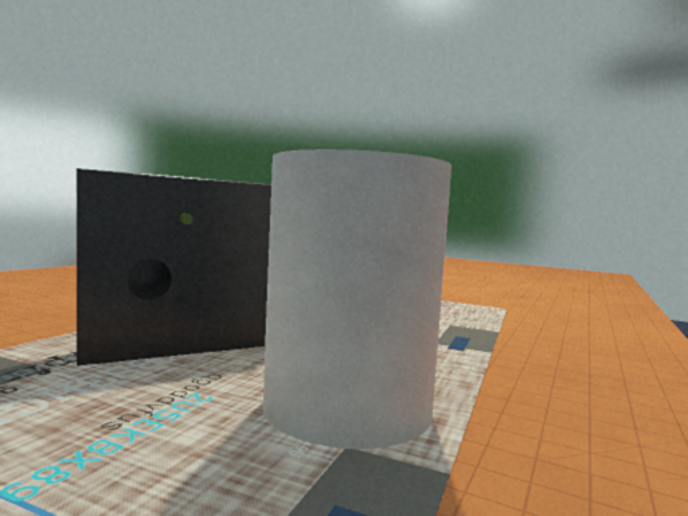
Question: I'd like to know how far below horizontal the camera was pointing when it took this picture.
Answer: Roughly 5 deg.

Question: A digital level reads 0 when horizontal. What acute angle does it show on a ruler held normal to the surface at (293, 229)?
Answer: Roughly 0 deg.

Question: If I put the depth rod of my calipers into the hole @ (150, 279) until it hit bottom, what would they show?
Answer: Roughly 23 millimeters.

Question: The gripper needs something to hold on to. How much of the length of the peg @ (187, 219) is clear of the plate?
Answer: Roughly 7 millimeters.

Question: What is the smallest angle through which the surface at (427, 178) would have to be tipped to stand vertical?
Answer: Roughly 0 deg.

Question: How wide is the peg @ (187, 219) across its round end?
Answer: Roughly 5 millimeters.

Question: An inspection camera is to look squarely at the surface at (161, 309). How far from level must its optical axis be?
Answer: Roughly 0 deg.

